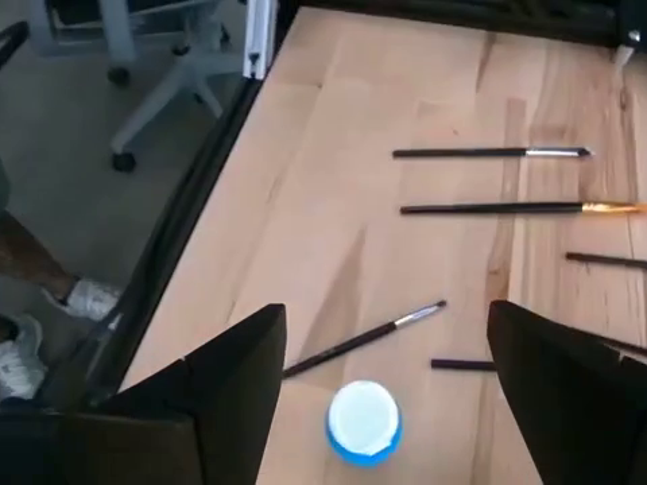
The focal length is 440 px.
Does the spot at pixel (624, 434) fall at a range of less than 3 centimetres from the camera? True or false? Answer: False
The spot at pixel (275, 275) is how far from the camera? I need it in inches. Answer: 12.1 inches
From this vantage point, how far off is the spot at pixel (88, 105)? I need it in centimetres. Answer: 163.2 centimetres
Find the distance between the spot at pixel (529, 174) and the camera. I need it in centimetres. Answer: 32.8 centimetres
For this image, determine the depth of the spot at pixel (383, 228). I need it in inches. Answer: 12.5 inches
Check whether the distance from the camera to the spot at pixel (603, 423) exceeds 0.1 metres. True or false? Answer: False
